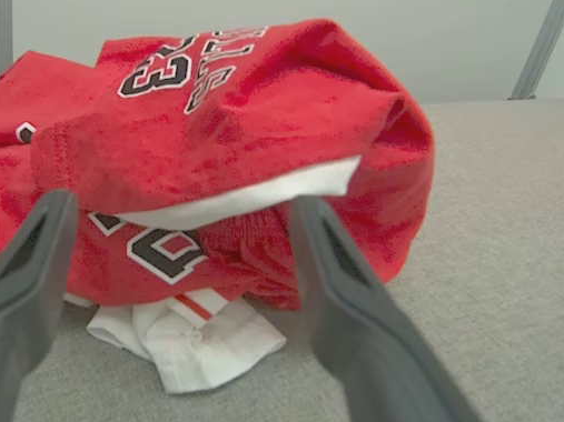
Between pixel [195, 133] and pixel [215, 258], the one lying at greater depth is pixel [215, 258].
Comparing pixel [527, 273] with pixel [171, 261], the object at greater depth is pixel [527, 273].
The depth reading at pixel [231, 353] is 9 inches.
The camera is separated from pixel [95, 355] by 9 inches.
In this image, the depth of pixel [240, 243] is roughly 9 inches.
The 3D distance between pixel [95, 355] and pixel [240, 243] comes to 3 inches.
